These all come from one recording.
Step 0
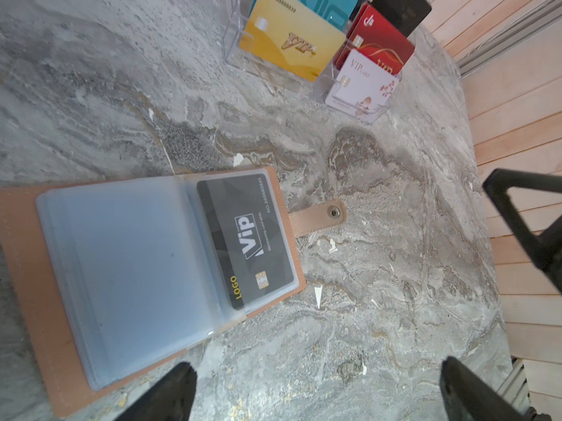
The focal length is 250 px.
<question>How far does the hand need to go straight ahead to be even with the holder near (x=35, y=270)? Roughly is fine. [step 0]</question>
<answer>Approximately 4 cm.</answer>
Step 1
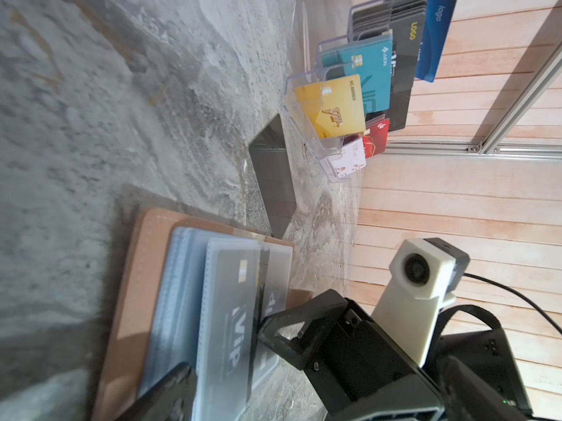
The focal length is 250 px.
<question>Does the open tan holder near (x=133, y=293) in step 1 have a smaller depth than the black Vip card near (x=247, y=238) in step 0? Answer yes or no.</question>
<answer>Yes.</answer>
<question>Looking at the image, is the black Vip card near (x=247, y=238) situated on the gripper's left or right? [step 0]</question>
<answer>Left.</answer>
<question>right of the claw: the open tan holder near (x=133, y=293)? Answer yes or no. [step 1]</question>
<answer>No.</answer>
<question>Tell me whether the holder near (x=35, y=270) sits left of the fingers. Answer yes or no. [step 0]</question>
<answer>Yes.</answer>
